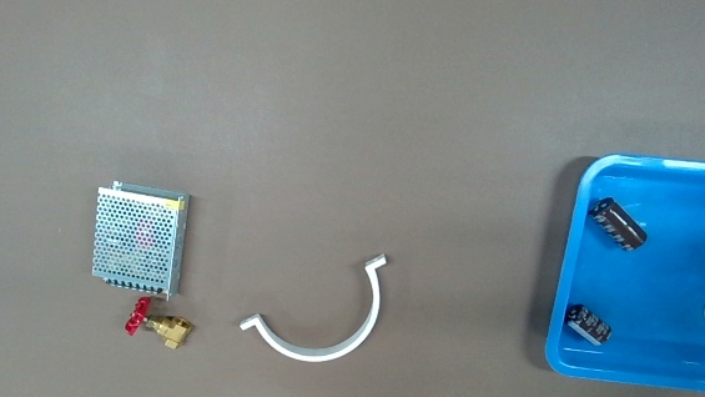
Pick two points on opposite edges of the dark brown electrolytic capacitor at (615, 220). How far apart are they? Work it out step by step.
True size ≈ 6.7 cm
Opposite edges: (597, 202), (639, 245)
Size in the image = √((639 - 597)² + (245 - 202)²) = 60 px
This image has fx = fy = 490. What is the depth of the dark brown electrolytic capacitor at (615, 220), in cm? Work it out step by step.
Depth = focal length × true size / size in the image = 490 × 6.7 / 60 = 54.7 cm
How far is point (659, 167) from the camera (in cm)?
52.6
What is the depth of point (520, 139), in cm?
55.9
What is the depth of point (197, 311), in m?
0.63
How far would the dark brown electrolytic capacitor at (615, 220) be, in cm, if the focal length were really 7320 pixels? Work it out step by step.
Depth = focal length × true size / size in the image = 7320 × 6.7 / 60 = 817.4 cm
